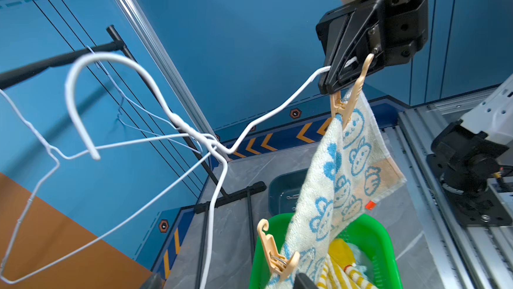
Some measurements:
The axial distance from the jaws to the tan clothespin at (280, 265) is 67 millimetres.
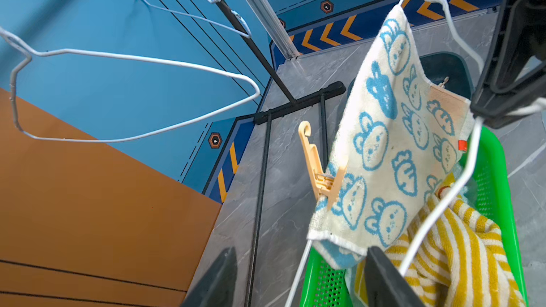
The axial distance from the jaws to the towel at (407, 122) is 148 millimetres.
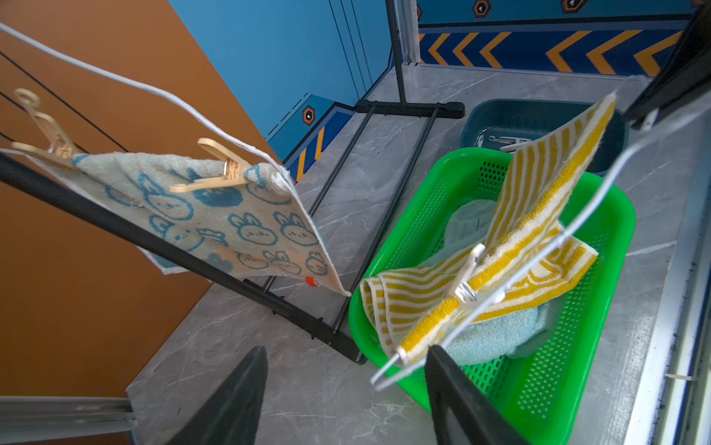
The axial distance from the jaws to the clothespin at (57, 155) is 145 millimetres.
